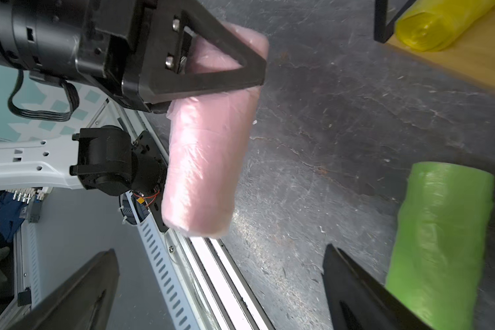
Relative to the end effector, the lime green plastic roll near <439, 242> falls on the right.
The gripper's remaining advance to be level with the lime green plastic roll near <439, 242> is 67 mm.
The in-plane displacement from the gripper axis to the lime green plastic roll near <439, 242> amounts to 181 mm to the right and 61 mm down.
